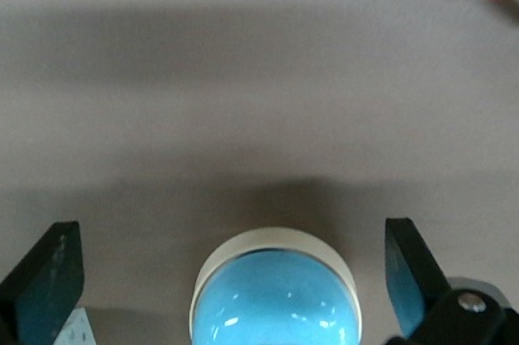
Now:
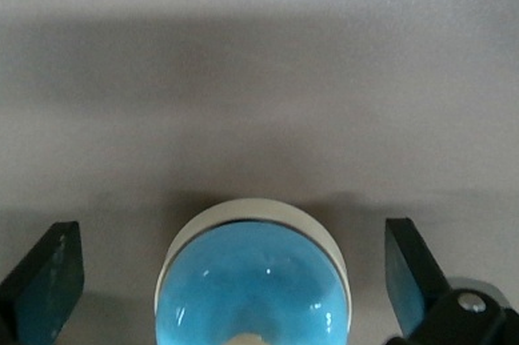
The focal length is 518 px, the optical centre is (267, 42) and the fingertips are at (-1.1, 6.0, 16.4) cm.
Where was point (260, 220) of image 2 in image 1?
[279, 248]
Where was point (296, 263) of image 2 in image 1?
[312, 286]
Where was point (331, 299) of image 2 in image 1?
[343, 314]
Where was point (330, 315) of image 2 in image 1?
[343, 330]
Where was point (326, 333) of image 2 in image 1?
out of view
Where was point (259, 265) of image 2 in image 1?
[281, 290]
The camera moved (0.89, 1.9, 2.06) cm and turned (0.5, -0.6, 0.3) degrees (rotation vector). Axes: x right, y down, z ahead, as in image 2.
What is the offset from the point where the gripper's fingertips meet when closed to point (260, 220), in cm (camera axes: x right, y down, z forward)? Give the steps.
Same point in image 1: (279, 248)
Lens distortion: small
Without the rotation = (279, 248) rotated by (-0.5, 0.6, -0.3) degrees = (286, 253)
Disparity in y = 253 - 220 = 33 px
Pixels from centre = 253 - 42 = 211 px
Depth = (focal length · move down - pixels from centre · move ahead) / disparity = (518 · 1.9 - 211 · 2.06) / 33 = (984.2 - 434.66) / 33 = 549.54 / 33 = 16.7 cm
Right of the camera = (x - centre x) · depth / focal length = (260 - 267) · 16.7 / 518 = -0.2 cm
Down from the camera = (y - centre y) · depth / focal length = (220 - 42) · 16.7 / 518 = 5.7 cm
Offset = (right, down, depth) - fingertips = (-0.2, 5.7, 16.7) - (-1.1, 6.0, 16.4) = (0.9, -0.3, 0.3) cm
Between the fingers? yes
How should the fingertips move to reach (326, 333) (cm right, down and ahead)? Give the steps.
Same point in image 1: out of view, so can't triangulate
Depth by eye ≈ 14.5 cm
Right of the camera ≈ 1.7 cm
Down from the camera ≈ 8.3 cm
Offset = (right, down, depth) - fingertips = (1.7, 8.3, 14.5) - (-1.1, 6.0, 16.4) = (2.8, 2.3, -1.9) cm
Between the fingers? no
